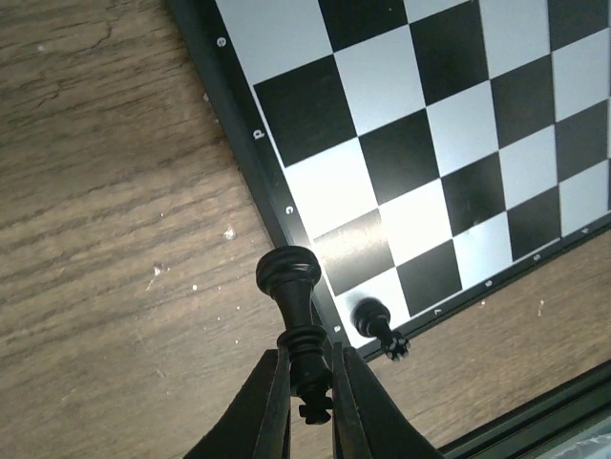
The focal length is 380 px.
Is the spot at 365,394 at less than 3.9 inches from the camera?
yes
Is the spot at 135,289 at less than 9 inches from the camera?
yes
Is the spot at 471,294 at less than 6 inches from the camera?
no
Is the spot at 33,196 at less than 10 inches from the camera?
yes
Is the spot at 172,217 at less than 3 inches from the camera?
no
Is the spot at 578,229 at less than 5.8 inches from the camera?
no
